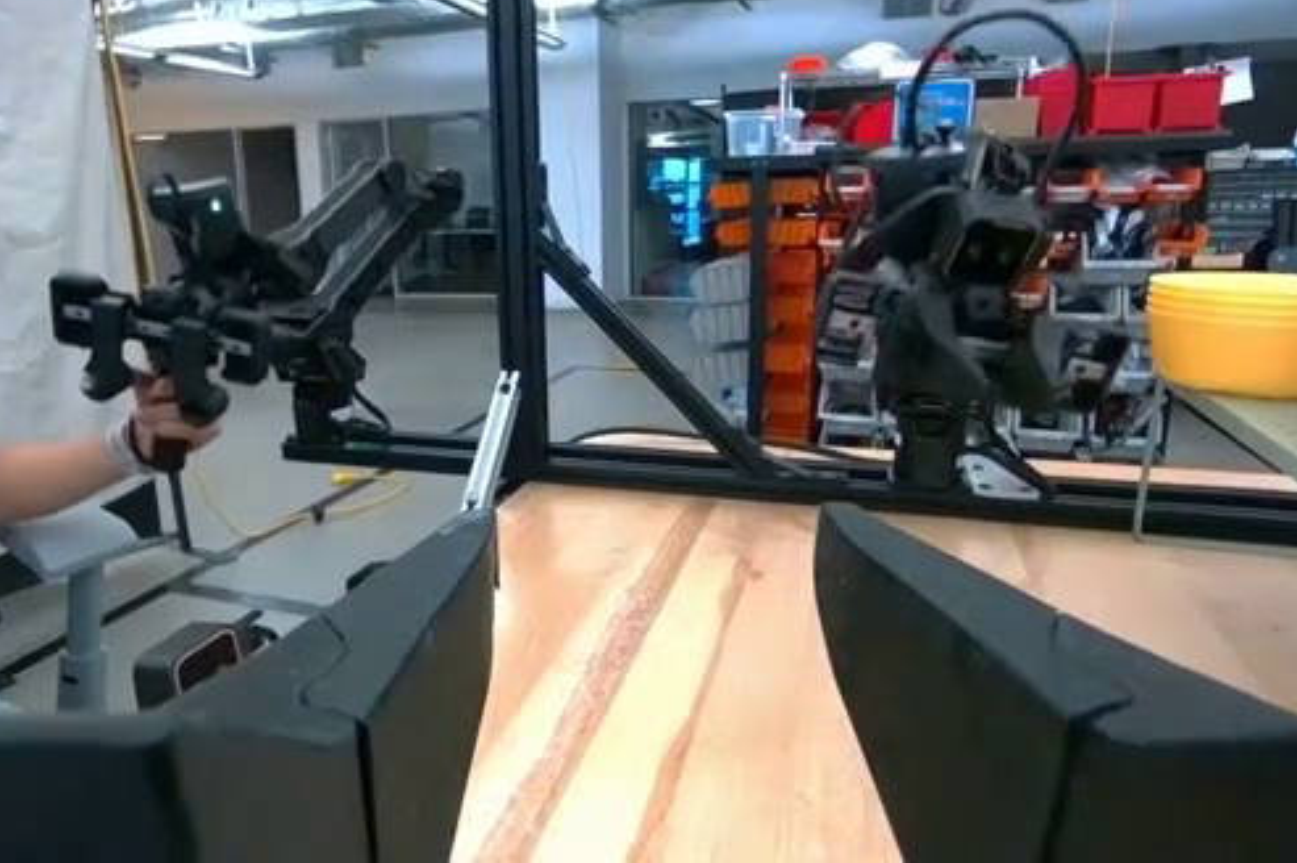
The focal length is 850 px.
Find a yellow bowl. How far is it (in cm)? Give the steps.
Pixel: (1222, 353)
Edges: (1250, 397), (1256, 321)
Apparent size = √((1256 − 1250)² + (397 − 321)²) = 76 px
Physical size ≈ 4.5 cm
Depth = focal length × physical size / apparent size = 850 × 4.5 / 76 = 50.3 cm
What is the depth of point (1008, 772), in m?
0.066
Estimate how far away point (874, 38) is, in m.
4.794
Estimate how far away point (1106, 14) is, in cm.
405.2
